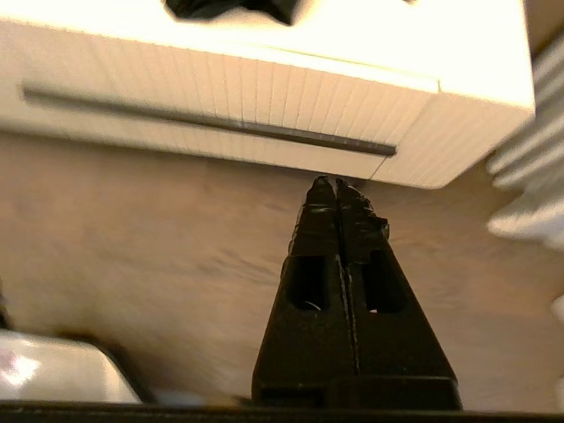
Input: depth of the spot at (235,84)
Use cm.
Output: 52.8 cm or so.
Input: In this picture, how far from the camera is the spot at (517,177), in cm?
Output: 87.3 cm or so.
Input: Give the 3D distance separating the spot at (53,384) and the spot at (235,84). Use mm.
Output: Looks like 493 mm.
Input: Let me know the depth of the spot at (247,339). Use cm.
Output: 77.5 cm.
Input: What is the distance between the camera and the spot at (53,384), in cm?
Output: Roughly 54.1 cm.
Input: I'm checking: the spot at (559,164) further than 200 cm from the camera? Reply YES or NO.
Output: NO
